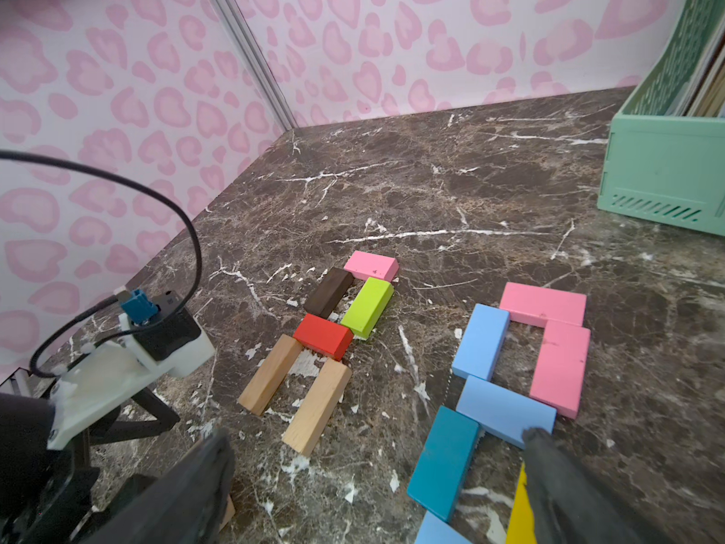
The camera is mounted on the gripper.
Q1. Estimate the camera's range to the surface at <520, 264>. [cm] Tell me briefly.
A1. Estimated at 29.3 cm.

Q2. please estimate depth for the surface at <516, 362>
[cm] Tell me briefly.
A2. Maybe 23.9 cm.

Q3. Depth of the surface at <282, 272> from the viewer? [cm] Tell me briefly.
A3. Roughly 43.9 cm.

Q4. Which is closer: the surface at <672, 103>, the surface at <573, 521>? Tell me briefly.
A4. Closer: the surface at <573, 521>

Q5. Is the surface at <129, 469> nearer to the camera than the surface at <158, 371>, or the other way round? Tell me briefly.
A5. That would be the surface at <158, 371>.

